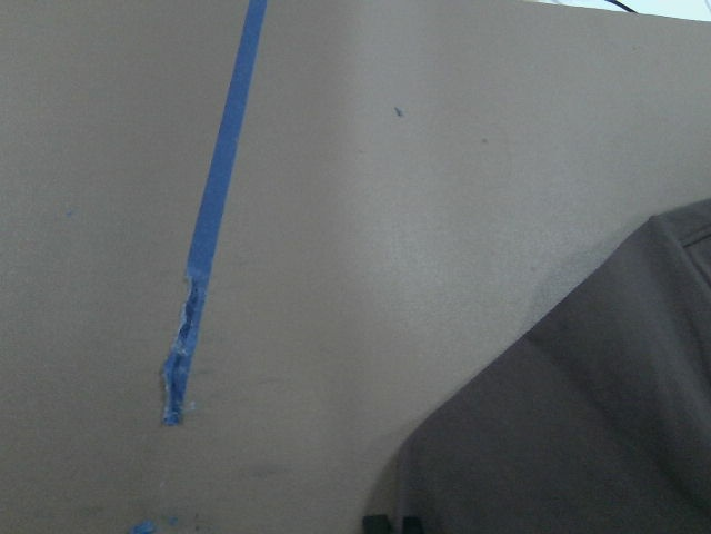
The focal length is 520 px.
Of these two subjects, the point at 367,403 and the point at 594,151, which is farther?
the point at 594,151

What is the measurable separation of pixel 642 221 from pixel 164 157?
0.28 metres

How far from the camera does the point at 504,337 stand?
0.26 meters

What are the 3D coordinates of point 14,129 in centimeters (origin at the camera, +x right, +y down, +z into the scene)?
(-19.5, -8.0, 29.4)

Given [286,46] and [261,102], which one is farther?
[286,46]

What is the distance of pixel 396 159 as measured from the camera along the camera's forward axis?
0.31 m

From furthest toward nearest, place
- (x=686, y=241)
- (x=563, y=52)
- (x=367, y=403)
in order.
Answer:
1. (x=563, y=52)
2. (x=686, y=241)
3. (x=367, y=403)

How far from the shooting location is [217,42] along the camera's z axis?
33.3 centimetres

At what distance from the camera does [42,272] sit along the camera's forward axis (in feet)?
0.83

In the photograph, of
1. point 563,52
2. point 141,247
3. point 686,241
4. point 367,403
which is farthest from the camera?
point 563,52

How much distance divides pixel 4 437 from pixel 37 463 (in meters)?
0.02

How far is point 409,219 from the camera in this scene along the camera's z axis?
0.951 feet

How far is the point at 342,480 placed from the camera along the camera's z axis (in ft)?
0.73

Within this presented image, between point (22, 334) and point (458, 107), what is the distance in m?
0.27

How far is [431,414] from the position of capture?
0.24 metres

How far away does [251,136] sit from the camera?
0.30 m

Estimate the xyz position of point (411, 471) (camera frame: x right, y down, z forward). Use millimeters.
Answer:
(24, 86, 222)

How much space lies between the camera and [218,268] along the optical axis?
26.3 centimetres

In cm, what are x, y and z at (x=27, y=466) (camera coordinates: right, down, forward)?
(-13.5, 8.1, 21.2)

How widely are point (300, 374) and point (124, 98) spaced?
200mm

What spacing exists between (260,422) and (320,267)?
0.273ft

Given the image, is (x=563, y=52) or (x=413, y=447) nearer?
(x=413, y=447)
